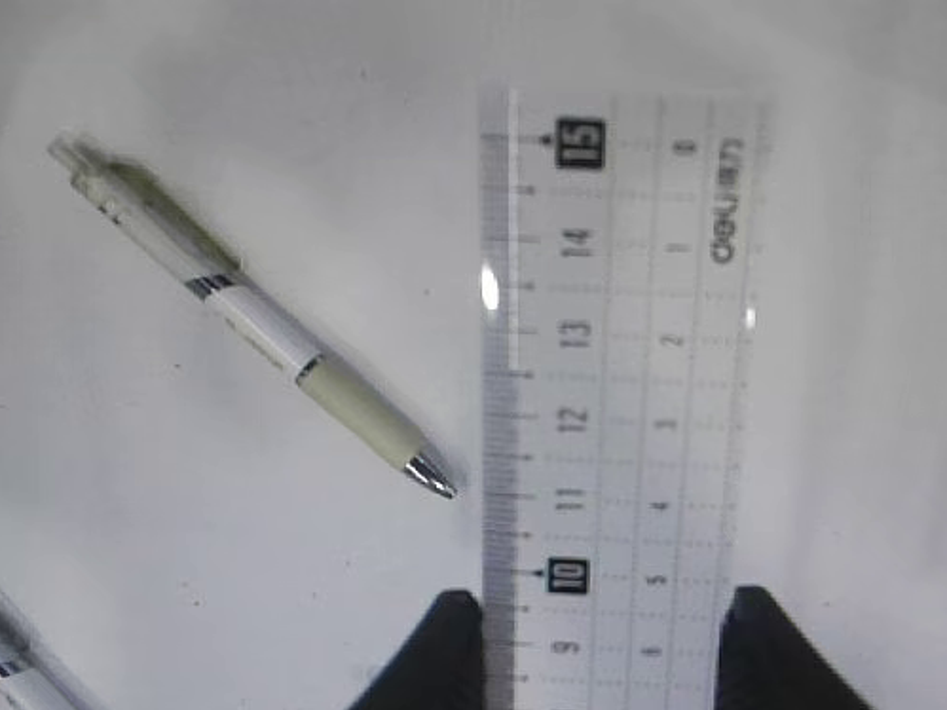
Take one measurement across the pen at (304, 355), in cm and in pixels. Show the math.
Physical size: about 15.1 cm
Opposite edges: (64, 137), (455, 492)
Size in pixels = sqrt((455 - 64)^2 + (492 - 137)^2) = 528 px
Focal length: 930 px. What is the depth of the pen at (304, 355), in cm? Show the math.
Distance = focal length * physical size / size in pixels = 930 * 15.1 / 528 = 26.6 cm
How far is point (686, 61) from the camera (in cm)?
25.2
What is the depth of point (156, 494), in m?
0.283
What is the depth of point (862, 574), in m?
0.270
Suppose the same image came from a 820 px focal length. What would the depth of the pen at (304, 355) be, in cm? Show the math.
Distance = focal length * physical size / size in pixels = 820 * 15.1 / 528 = 23.5 cm
